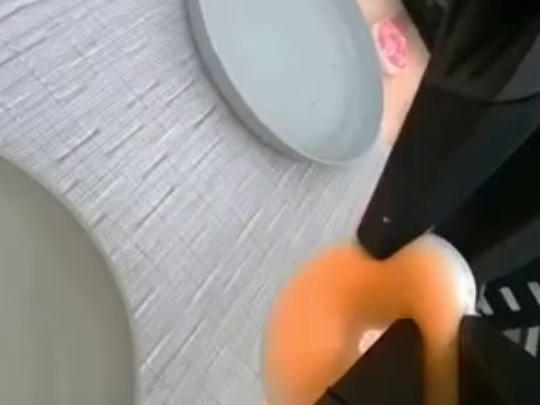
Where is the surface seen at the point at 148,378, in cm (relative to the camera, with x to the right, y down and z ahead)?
(-6.0, 9.0, 31.5)

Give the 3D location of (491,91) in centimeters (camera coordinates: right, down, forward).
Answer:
(4.0, -2.1, 10.5)

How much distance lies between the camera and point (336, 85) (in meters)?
0.499

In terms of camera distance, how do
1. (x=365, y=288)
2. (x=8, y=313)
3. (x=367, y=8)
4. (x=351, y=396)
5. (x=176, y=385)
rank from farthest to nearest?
1. (x=367, y=8)
2. (x=176, y=385)
3. (x=8, y=313)
4. (x=365, y=288)
5. (x=351, y=396)

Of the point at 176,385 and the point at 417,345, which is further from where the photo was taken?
the point at 176,385

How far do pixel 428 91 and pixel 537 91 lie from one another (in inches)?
0.99

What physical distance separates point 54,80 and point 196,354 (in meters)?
0.159

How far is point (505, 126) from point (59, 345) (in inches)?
9.27

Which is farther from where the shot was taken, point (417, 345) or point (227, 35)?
point (227, 35)

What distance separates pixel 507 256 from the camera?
11.7 cm

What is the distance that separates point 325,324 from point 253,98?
0.324 m

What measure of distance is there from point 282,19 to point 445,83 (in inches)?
14.61

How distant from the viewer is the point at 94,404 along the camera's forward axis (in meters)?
0.278

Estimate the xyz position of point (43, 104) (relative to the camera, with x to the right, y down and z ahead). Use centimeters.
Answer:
(-10.7, -4.7, 32.0)

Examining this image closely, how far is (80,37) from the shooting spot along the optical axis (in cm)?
34.7

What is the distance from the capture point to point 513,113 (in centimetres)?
10.5

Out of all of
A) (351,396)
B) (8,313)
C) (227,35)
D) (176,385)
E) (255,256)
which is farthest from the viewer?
(227,35)

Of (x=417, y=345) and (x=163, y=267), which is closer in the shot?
(x=417, y=345)

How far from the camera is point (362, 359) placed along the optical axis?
8.3cm

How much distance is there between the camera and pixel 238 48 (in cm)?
42.7

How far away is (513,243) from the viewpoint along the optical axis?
0.116 meters

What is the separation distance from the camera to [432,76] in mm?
125

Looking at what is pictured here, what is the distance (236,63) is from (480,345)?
0.359 metres
